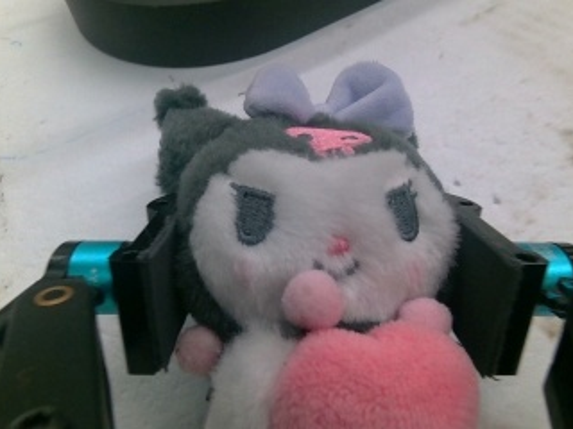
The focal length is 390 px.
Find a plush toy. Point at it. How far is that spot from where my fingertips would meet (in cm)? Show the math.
Where the fingertips would meet: pixel (307, 240), depth ≈ 11.4 cm
Plush toy: pixel (319, 229), depth ≈ 7.3 cm
Ahead = object depth - fingertip depth = 7.3 - 11.4 = -4.1 cm
Right of the fingertips ≈ -0.1 cm
Down from the fingertips ≈ -0.5 cm
Total distance = √(ahead² + right² + down²) = √((-4.1)² + (-0.1)² + (-0.5)²) = 4.1 cm
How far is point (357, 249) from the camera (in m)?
0.073
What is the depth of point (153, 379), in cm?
10.7
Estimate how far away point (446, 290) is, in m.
0.083
